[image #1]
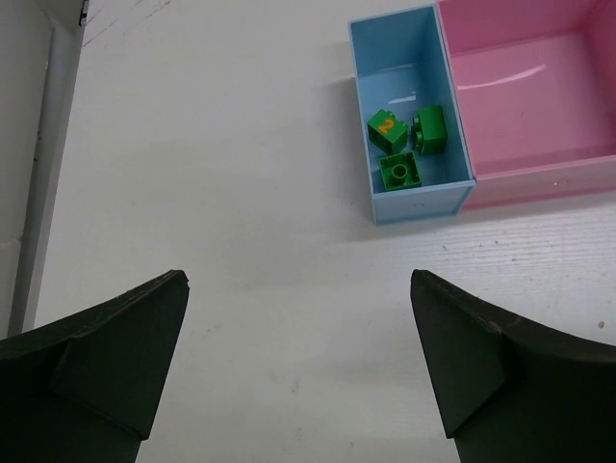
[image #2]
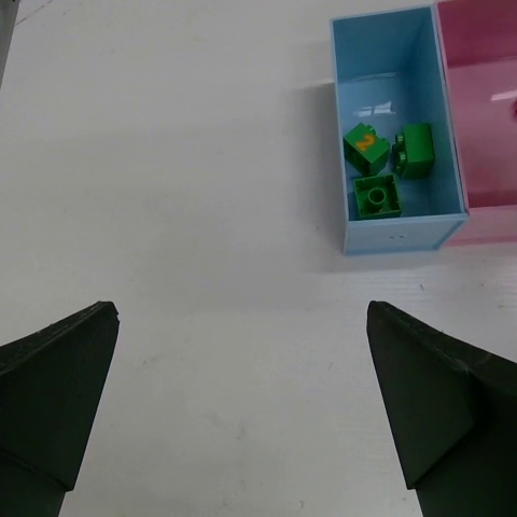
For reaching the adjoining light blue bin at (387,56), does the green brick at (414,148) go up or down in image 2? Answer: up
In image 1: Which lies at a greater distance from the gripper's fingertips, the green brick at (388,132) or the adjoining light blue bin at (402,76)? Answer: the adjoining light blue bin
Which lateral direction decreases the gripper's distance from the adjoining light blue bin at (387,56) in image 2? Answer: right
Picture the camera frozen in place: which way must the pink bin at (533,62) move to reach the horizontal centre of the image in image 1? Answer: left
